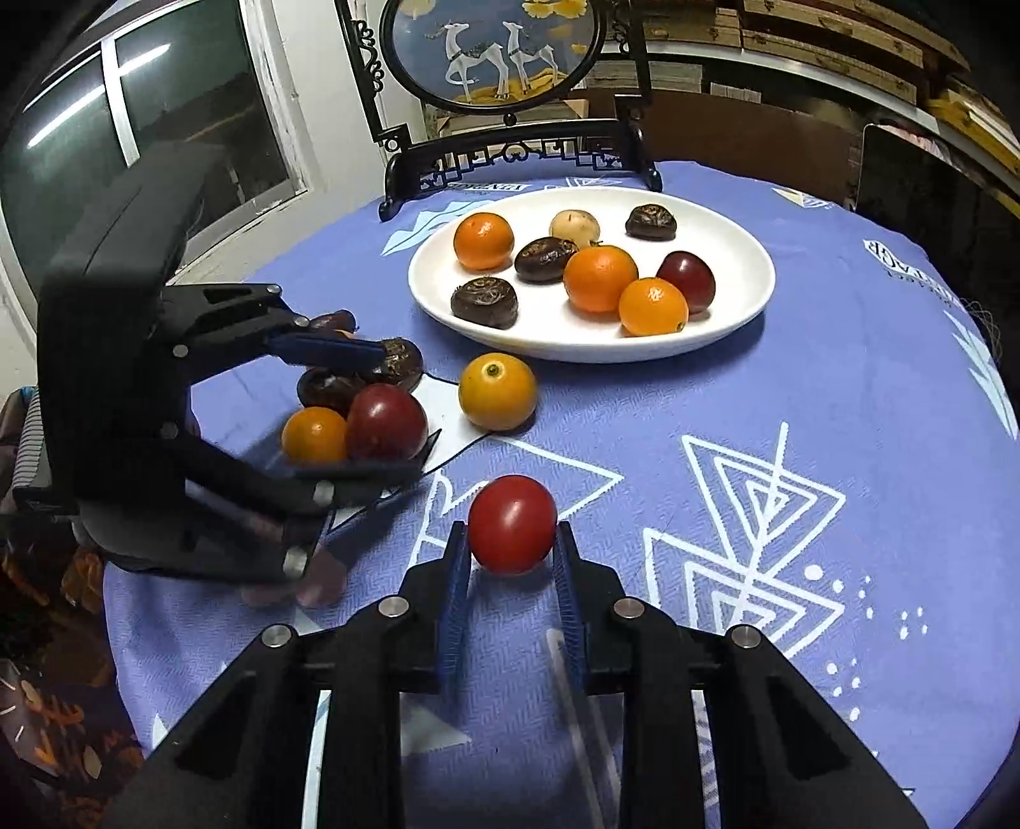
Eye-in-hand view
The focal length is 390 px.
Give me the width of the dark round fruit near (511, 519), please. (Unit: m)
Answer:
roughly 0.026m
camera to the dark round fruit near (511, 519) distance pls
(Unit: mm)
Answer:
It's roughly 110mm from the lens.
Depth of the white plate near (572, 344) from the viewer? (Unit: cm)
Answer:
16.9cm from the camera.
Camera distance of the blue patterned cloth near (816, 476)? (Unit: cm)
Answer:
The depth is 14.0cm.
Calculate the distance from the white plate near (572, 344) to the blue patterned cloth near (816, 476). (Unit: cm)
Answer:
Around 13.1cm.
